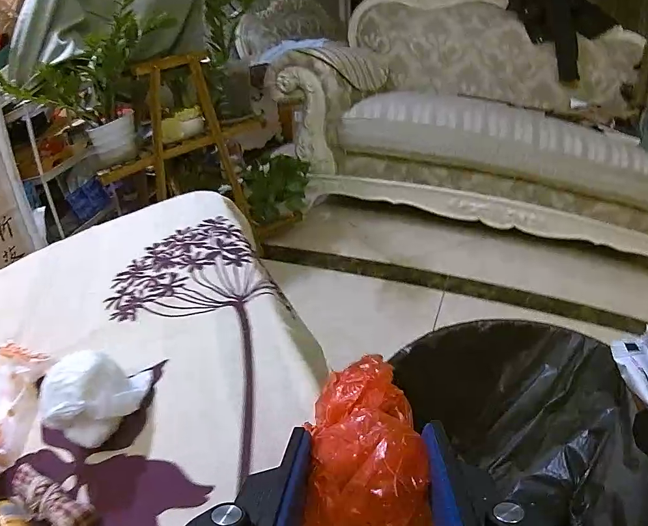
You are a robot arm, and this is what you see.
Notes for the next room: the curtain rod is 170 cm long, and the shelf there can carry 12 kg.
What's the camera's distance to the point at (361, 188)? 1.572 metres
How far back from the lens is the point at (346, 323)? 1.133 metres
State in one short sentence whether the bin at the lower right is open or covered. The bin is open at the top.
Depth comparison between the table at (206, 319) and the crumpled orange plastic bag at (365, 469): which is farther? the table
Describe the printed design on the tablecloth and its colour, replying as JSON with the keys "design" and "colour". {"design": "flower with a branching head on a long stem, and leaves", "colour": "dark purple"}
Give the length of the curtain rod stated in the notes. 170 cm
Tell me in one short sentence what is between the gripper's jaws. The gripper is holding a crumpled red-orange plastic bag.
